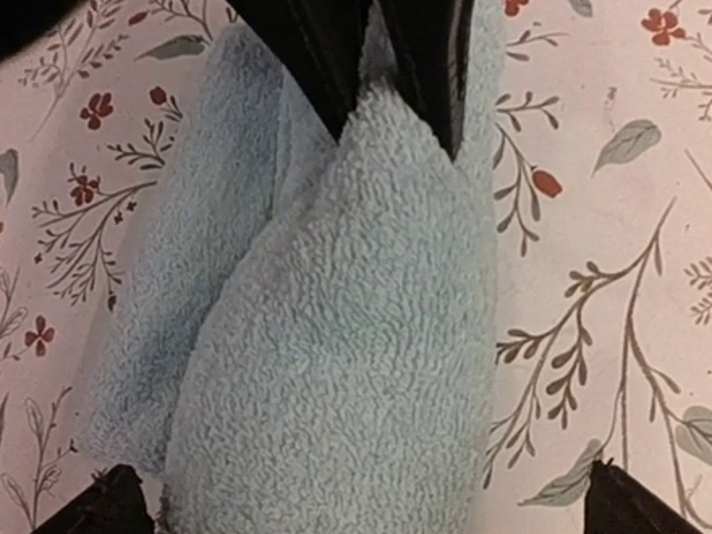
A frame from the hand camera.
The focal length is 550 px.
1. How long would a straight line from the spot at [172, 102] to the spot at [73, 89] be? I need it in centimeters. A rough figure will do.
6
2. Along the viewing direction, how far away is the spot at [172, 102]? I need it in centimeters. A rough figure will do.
20
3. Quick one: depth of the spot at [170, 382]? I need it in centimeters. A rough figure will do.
15
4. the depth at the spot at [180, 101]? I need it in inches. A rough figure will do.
8
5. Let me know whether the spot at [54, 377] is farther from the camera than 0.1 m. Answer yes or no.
yes
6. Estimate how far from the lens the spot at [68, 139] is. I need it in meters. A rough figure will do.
0.20
